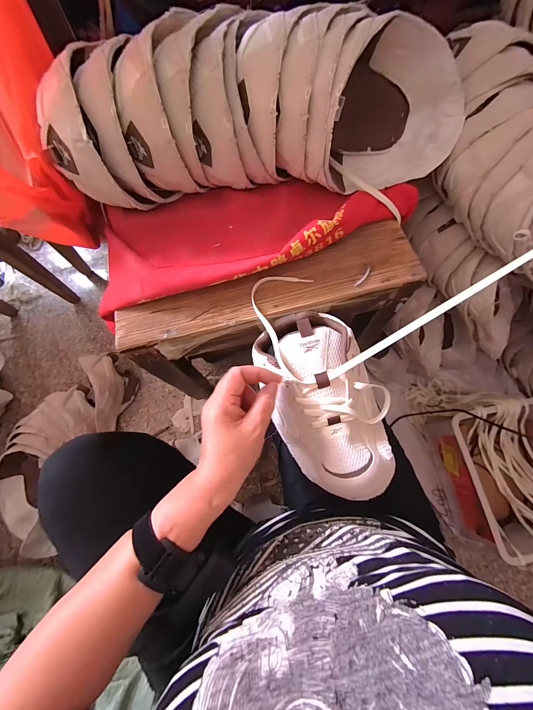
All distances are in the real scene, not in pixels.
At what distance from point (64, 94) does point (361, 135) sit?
0.367 meters

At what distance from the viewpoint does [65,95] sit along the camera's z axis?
1.040 ft

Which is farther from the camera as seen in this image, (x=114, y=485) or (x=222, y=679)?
(x=114, y=485)

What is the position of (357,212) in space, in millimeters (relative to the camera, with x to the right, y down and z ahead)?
(128, -200, 409)

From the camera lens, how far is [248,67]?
32.2cm

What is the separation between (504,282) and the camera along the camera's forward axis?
604mm

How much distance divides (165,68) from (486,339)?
0.657 meters

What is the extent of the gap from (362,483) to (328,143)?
15.66 inches

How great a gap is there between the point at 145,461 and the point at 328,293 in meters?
0.362

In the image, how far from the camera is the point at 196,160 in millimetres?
367

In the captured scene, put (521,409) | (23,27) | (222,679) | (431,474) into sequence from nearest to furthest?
(222,679) < (23,27) < (521,409) < (431,474)

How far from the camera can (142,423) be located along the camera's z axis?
0.801 metres

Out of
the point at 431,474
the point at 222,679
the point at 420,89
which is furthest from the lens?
the point at 431,474

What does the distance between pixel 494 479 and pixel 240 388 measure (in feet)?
2.495

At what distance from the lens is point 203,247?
1.357ft

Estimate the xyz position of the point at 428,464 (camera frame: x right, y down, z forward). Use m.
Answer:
(0.421, 0.284, 0.753)

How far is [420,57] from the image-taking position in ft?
1.188

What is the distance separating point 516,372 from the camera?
2.494ft

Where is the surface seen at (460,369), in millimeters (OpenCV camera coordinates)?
(530, 39, 793)

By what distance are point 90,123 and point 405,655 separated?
552 millimetres

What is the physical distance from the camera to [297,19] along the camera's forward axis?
31.2 centimetres

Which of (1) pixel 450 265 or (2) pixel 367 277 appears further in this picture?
(1) pixel 450 265

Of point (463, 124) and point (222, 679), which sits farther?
point (463, 124)
